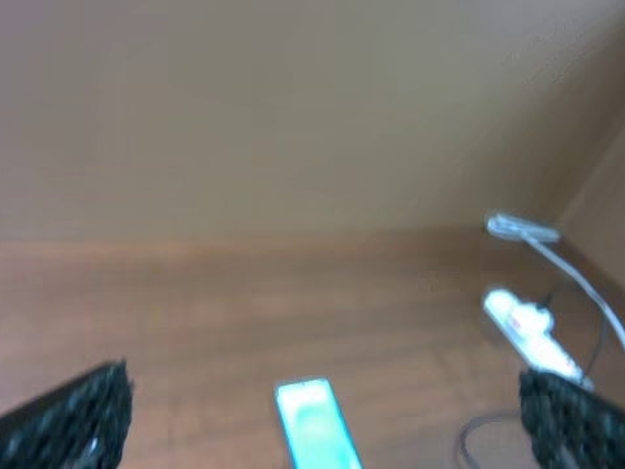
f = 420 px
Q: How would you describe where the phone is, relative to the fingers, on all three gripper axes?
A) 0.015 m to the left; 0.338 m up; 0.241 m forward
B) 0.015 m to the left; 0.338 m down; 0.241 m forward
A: B
